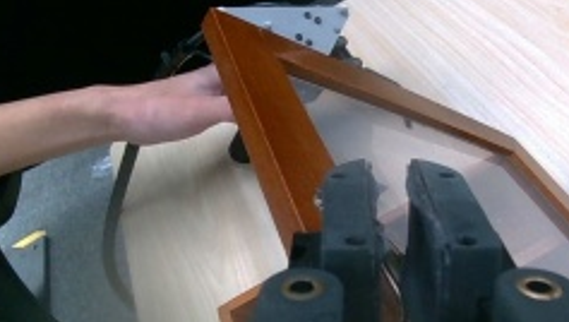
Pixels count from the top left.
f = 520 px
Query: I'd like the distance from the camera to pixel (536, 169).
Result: 32.4 cm
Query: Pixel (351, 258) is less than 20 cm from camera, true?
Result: Yep
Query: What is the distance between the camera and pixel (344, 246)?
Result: 7.9 cm
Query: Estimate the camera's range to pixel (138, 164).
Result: 53.5 cm
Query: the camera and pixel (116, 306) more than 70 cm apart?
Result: Yep
